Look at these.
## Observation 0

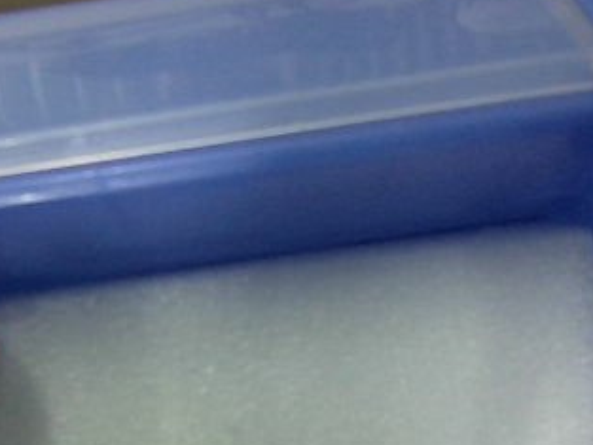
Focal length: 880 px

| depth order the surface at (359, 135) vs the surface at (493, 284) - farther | the surface at (493, 284) |
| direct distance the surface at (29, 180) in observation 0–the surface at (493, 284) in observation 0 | 3.7 in |
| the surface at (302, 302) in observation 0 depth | 6.9 in |
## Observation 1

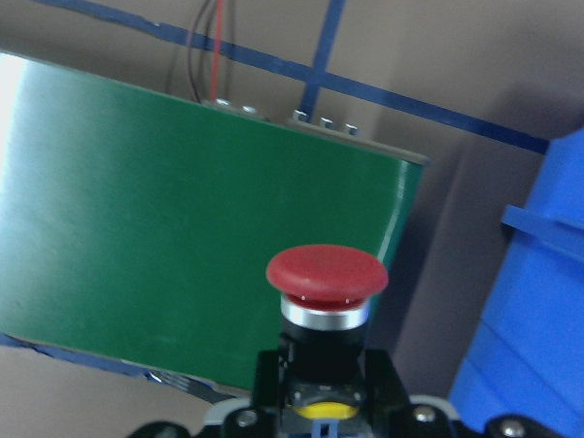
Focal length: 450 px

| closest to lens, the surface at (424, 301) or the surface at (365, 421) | the surface at (365, 421) |
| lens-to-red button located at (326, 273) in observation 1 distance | 5.7 in |
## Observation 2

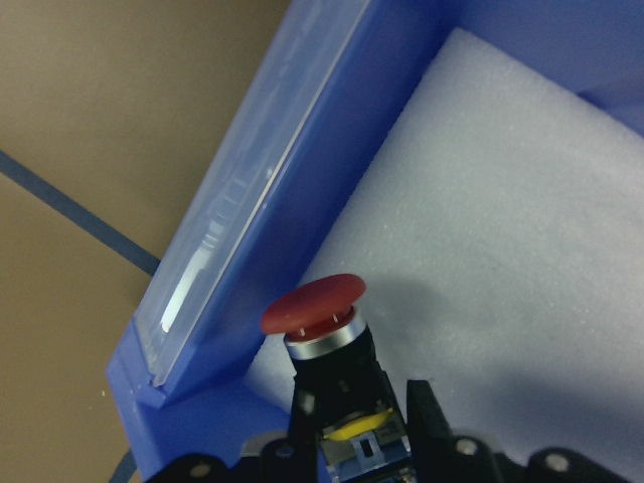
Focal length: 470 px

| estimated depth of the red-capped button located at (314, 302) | 5.9 in |
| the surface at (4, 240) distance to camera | 9.4 in |
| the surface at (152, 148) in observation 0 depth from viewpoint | 5.2 in |
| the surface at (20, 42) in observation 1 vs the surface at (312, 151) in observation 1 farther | the surface at (20, 42) in observation 1 |
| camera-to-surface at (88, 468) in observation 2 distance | 10.1 in |
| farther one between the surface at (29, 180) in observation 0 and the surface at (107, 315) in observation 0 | the surface at (107, 315) in observation 0 |
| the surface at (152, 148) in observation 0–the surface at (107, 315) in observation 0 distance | 2.1 in |
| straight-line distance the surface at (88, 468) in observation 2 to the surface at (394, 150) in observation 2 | 9.3 in |
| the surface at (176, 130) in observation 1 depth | 9.2 in |
